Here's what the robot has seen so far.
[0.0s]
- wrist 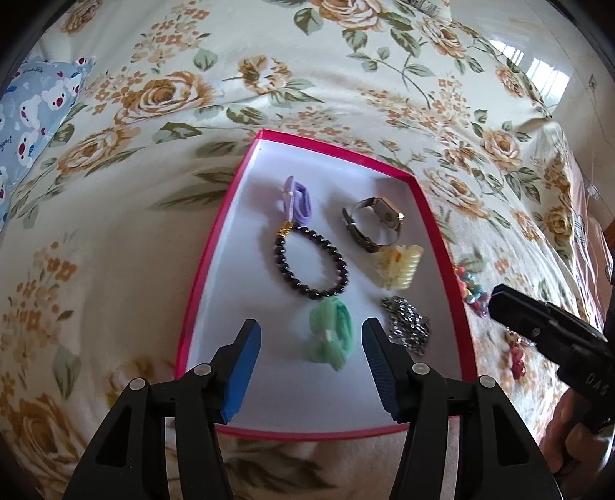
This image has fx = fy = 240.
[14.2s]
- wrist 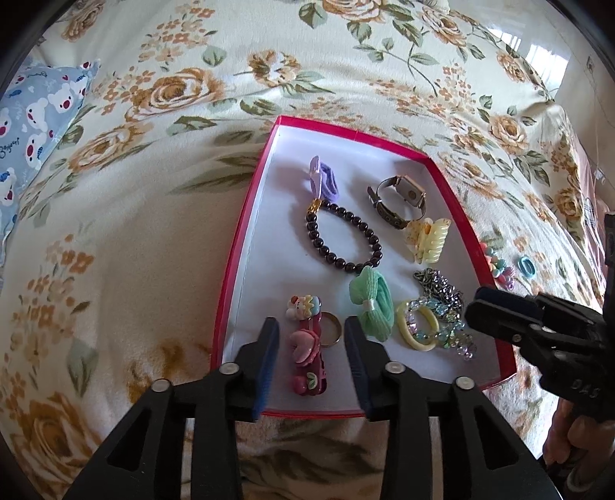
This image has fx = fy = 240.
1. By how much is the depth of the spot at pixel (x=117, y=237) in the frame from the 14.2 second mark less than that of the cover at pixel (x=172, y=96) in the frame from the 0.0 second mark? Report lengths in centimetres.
11.8cm
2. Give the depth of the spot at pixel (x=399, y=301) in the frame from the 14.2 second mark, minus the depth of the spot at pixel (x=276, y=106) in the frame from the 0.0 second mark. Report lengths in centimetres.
-18.0cm
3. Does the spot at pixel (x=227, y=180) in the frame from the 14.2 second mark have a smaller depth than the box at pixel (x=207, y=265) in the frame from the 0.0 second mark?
no
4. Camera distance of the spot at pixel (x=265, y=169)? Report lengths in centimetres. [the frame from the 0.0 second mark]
about 24.0cm
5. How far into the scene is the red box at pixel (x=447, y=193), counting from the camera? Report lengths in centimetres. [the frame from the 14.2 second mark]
about 24.0cm
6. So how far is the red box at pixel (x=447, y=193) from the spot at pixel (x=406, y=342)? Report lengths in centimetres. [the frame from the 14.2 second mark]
about 19.2cm
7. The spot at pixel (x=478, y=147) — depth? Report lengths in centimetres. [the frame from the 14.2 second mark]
about 41.3cm
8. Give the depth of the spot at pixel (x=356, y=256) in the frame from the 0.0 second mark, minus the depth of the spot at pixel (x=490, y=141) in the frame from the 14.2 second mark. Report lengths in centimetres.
-24.1cm
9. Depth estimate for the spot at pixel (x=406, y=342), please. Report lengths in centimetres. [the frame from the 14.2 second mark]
about 14.8cm
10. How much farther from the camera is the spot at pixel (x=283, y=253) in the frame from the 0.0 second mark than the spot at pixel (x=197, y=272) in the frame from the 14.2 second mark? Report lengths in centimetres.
4.1cm
